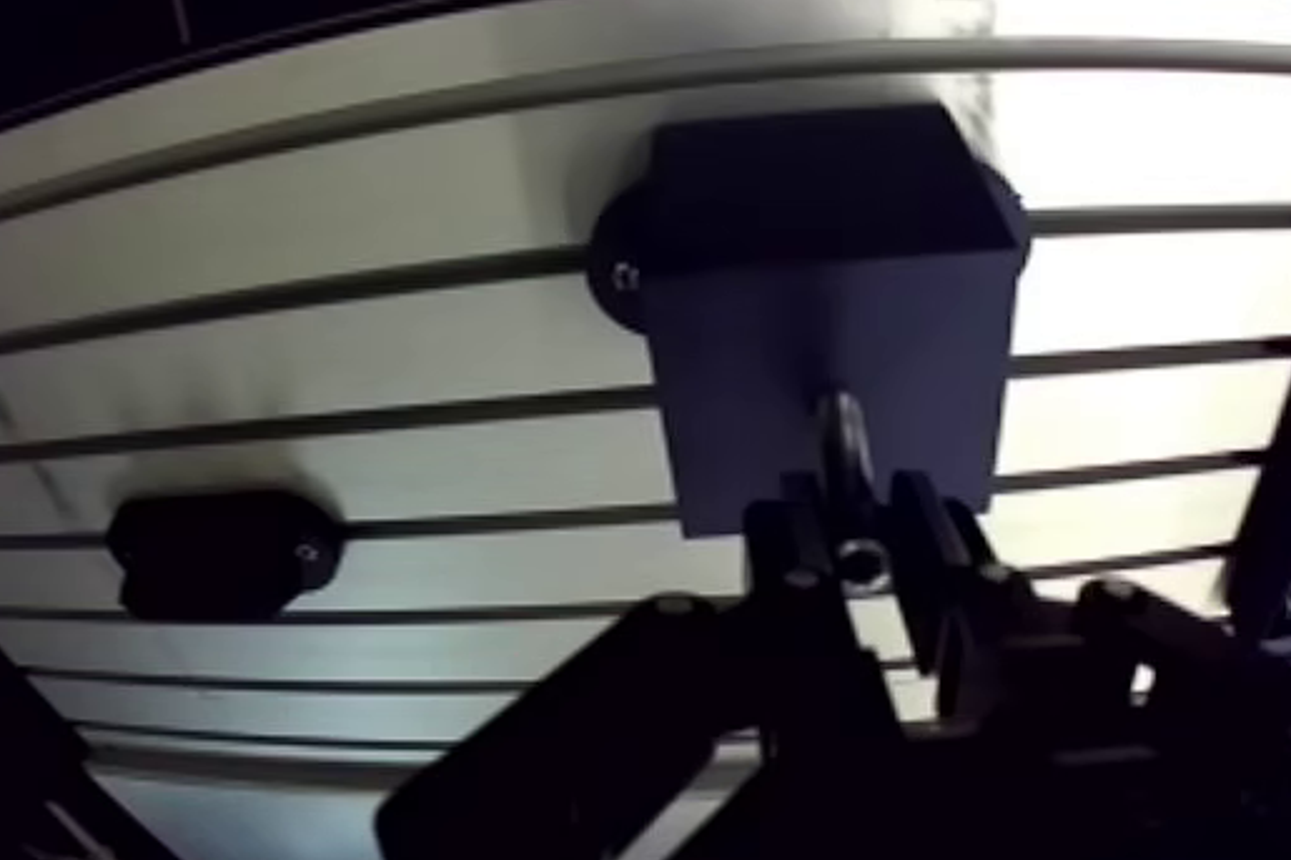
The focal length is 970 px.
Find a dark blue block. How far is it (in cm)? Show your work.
Pixel: (818, 262)
Edge pixels: (639, 335), (1015, 292)
Size in the image = sqrt((1015 - 639)^2 + (335 - 292)^2) = 378 px
Real size ≈ 7.6 cm
Depth = focal length * real size / size in the image = 970 * 7.6 / 378 = 19.5 cm
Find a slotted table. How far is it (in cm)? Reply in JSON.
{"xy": [379, 362], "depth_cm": 28.4}
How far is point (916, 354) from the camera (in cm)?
19.3
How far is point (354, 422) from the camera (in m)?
0.305
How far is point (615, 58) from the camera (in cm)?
22.3
